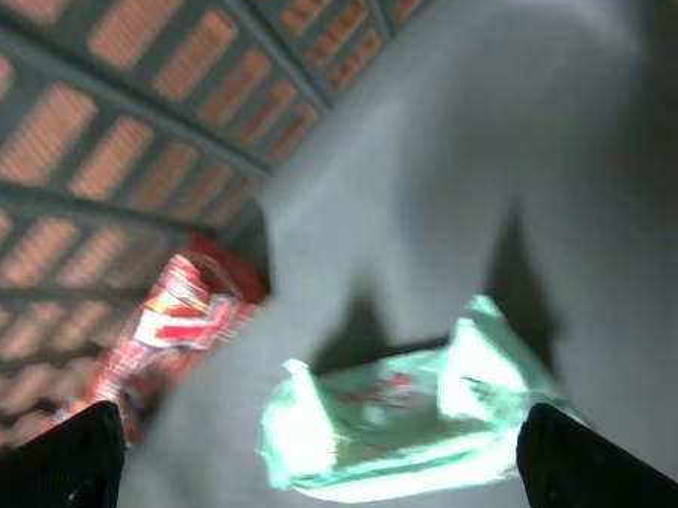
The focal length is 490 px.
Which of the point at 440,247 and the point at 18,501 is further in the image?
the point at 440,247

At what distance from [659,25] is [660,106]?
0.094 feet

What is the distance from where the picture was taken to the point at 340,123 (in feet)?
0.692

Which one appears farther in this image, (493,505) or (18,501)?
(493,505)

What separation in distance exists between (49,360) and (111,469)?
0.387 feet

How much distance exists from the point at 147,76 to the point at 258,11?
0.118 ft

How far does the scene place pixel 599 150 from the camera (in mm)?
192

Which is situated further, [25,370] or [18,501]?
[25,370]

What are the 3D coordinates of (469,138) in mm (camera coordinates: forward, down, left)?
(203, -47, -53)

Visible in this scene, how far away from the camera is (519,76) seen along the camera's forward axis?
198mm

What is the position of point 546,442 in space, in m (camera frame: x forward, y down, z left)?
(0.085, 0.032, -0.036)

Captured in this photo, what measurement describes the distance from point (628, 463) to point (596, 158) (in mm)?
151

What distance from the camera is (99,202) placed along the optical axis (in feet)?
0.469

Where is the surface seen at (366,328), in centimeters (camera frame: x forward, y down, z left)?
(21.4, 3.2, -1.2)

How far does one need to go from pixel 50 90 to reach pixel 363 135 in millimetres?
132

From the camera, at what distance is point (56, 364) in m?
0.198

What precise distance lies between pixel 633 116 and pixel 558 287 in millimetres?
70

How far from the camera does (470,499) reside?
0.668 feet

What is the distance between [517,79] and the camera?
0.650 ft

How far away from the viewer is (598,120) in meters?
0.192

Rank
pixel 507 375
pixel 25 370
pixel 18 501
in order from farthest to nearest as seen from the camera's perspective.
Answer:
pixel 25 370
pixel 507 375
pixel 18 501

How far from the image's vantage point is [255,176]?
20.2 centimetres

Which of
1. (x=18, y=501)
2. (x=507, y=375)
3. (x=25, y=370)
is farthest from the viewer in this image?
(x=25, y=370)
